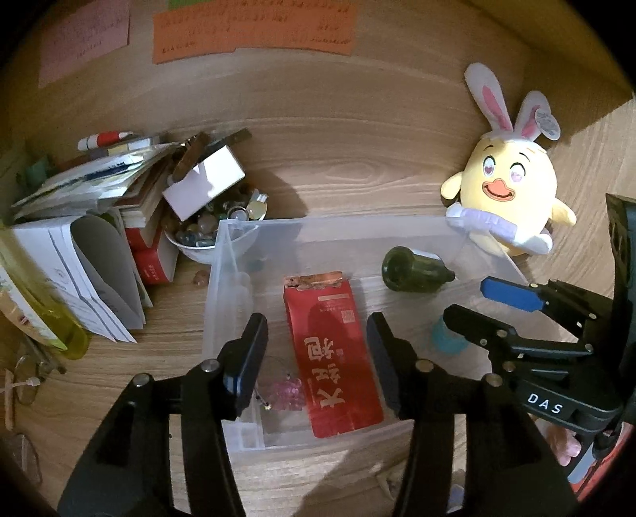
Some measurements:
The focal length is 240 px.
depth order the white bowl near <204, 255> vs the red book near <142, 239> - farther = the white bowl
